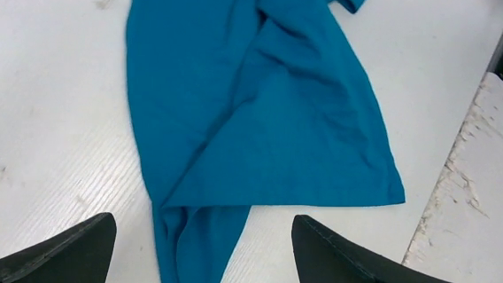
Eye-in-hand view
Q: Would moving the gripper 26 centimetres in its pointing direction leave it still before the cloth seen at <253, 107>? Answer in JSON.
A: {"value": false}
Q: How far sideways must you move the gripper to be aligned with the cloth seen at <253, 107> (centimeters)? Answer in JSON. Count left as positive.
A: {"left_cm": -4.2}
